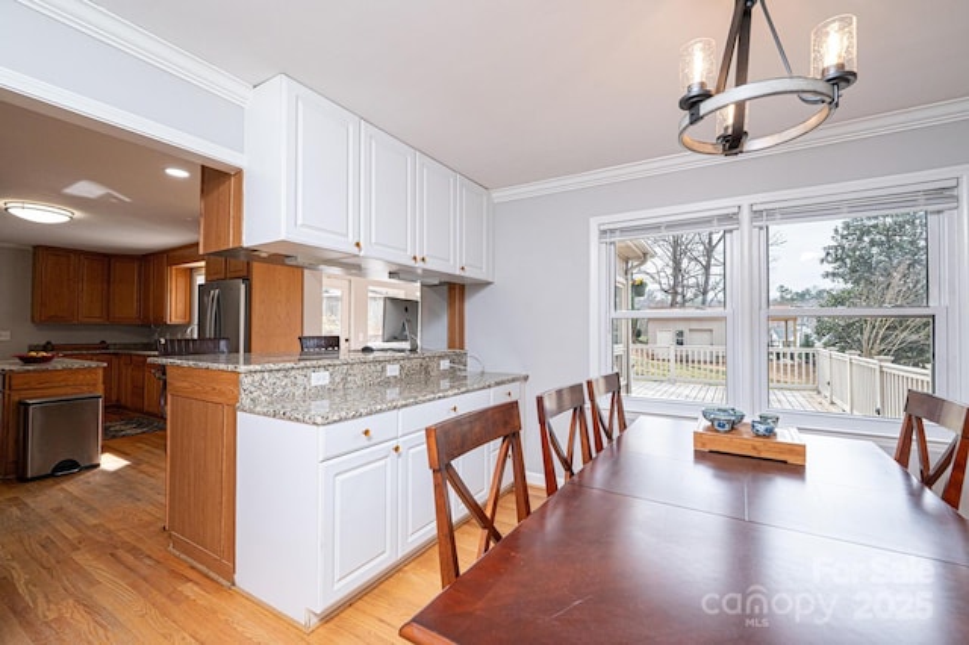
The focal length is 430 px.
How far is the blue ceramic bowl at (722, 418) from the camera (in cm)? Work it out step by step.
Opposite edges: (702, 416), (744, 416)
Physical size ≈ 17.0 cm
Size in the image = 744 - 702 = 42 px
Distance = focal length * physical size / size in the image = 430 * 17.0 / 42 = 174.0 cm
